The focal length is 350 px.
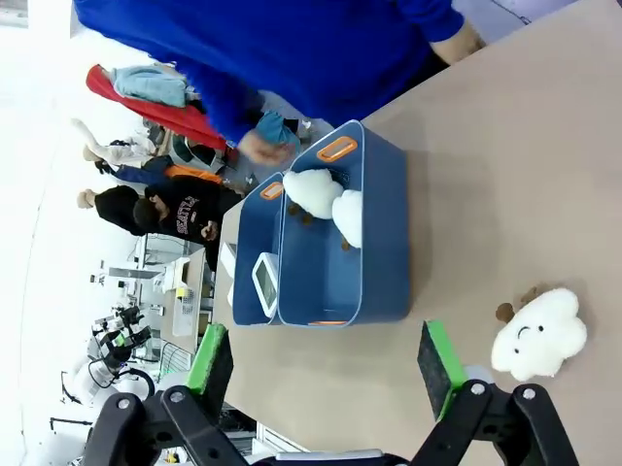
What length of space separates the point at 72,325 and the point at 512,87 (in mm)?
3862

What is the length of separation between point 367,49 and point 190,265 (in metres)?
1.884

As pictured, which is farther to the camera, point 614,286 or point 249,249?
point 249,249

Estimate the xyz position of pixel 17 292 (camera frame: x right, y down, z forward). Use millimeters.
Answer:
(-2975, 534, 2629)

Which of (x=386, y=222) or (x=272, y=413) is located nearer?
(x=386, y=222)

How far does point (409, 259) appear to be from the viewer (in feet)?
1.502

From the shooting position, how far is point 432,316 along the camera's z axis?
1.342 feet

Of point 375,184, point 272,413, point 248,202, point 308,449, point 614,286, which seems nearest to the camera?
point 614,286

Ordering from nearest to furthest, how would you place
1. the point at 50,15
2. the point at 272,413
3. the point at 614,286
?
the point at 614,286, the point at 272,413, the point at 50,15

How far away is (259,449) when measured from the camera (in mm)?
982

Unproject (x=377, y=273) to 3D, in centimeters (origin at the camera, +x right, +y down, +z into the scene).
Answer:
(7.7, 3.9, 40.5)

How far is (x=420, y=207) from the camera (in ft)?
1.512

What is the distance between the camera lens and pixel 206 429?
0.080 m

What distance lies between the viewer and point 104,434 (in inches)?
2.84

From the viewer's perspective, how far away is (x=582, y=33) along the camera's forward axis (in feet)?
0.874

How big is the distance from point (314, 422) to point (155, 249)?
10.733ft

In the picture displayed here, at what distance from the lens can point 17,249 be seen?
268.1 cm

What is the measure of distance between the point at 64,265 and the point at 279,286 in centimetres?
345.6

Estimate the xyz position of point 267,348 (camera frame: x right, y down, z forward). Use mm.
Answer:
(-96, 236, 739)

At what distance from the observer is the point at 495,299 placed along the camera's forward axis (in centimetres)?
34.2

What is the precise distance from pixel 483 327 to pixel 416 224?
17.0cm

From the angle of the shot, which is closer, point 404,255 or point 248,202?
point 404,255

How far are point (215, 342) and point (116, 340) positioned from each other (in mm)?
860
